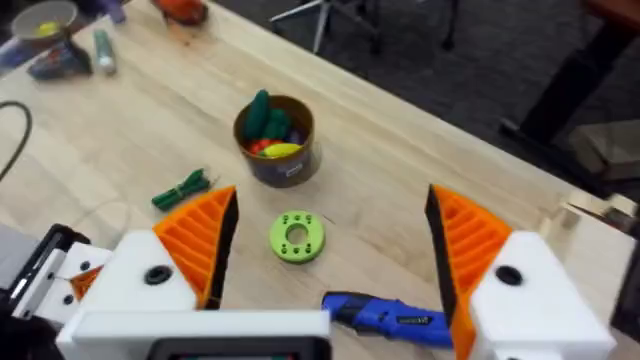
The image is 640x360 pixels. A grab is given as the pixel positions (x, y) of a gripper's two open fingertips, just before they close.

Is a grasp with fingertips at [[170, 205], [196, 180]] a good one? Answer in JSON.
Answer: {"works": false, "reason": "too_narrow"}

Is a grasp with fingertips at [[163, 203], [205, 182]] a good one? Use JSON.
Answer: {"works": false, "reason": "too_narrow"}

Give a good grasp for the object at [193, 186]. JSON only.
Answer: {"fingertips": [[175, 181], [194, 205]]}

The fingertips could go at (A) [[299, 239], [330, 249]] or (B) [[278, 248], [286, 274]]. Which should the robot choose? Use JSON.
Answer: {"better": "A", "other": "finger_hits_object"}

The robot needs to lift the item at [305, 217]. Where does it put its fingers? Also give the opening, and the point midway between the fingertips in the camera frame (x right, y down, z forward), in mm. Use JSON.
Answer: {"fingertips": [[299, 238], [329, 232]], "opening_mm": 51, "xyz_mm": [-17, 102, 610]}

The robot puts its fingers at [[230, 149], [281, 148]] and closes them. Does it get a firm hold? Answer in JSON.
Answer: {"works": true}

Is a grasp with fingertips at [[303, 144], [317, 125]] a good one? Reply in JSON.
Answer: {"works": false, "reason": "slips"}

